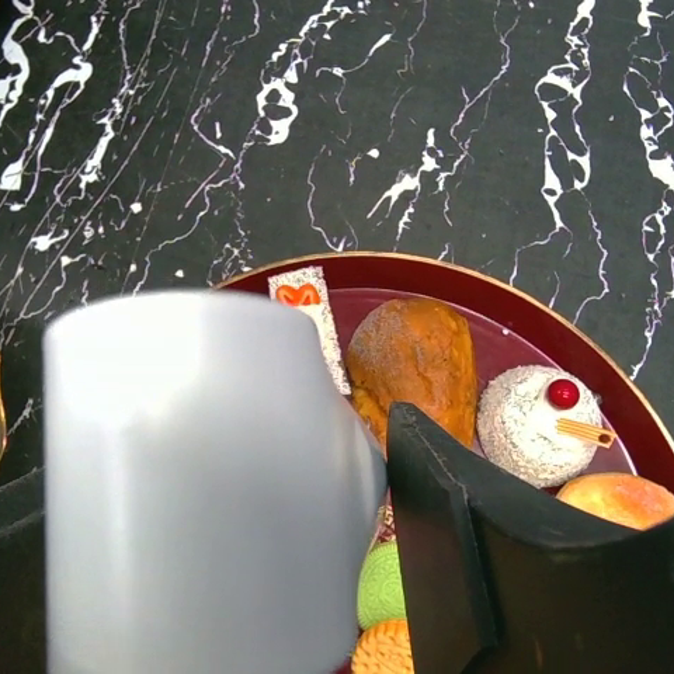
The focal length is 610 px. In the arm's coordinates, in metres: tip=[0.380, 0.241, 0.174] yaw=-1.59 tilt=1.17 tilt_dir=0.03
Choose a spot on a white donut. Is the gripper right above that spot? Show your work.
White donut: at (531, 450)
Where the gripper would land: (279, 415)
Offset right in the picture ~ 0.091 m
Offset up in the picture ~ 0.004 m
Picture right, in the arm's axes = (cos(yaw), sin(yaw)) = (cos(-1.59), sin(-1.59)) = (-0.019, -1.000)
Picture up, in the arm's axes = (-sin(yaw), cos(yaw)) = (1.000, -0.019)
Move = offset right * picture right + offset up * picture up = 0.091 * (-0.019, -1.000) + 0.004 * (1.000, -0.019) = (0.002, -0.091) m
Target = tip + move = (0.380, 0.241) + (0.002, -0.091) = (0.382, 0.150) m
Distance to move = sqrt(0.002**2 + (-0.091)**2) = 0.091 m
Lined up (within 0.02 m)? 0.091 >= 0.02, so no
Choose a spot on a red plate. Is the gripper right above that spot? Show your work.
Red plate: at (523, 336)
Where the gripper would land: (279, 415)
Offset right in the picture ~ 0.098 m
Offset up in the picture ~ 0.062 m
Picture right, in the arm's axes = (cos(yaw), sin(yaw)) = (cos(-1.59), sin(-1.59)) = (-0.019, -1.000)
Picture up, in the arm's axes = (-sin(yaw), cos(yaw)) = (1.000, -0.019)
Move = offset right * picture right + offset up * picture up = 0.098 * (-0.019, -1.000) + 0.062 * (1.000, -0.019) = (0.060, -0.099) m
Target = tip + move = (0.380, 0.241) + (0.060, -0.099) = (0.440, 0.142) m
Distance to move = sqrt(0.060**2 + (-0.099)**2) = 0.116 m
Lined up (within 0.02 m)? 0.116 >= 0.02, so no
